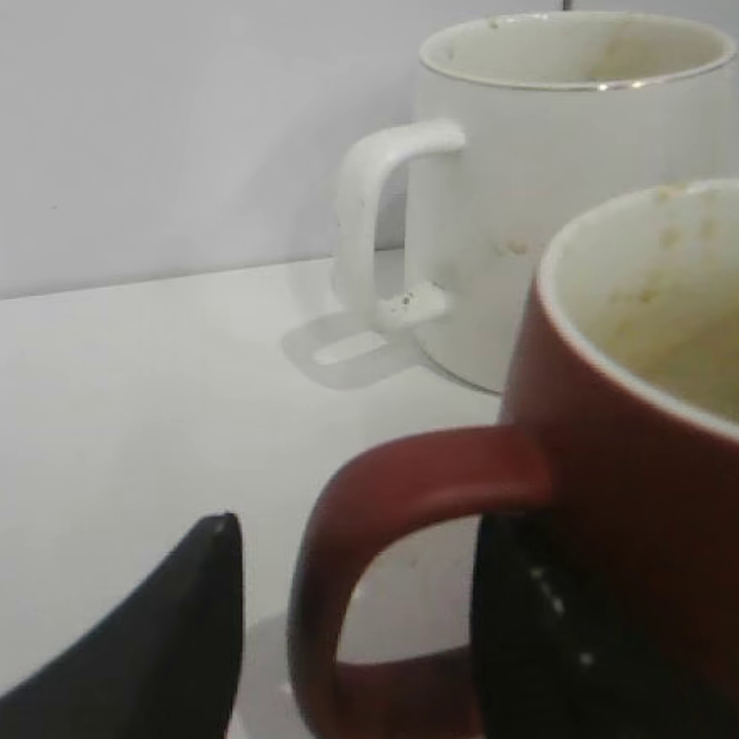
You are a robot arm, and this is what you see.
How big is the sideways gap from the hand to the red cup, and which way? A rough figure will do.
=> The left/right displacement of the red cup relative to the tool tip is 0.04 meters to the right.
What's the camera's distance to the red cup? A rough figure will do.
=> The photo places the red cup at a depth of 0.08 meters.
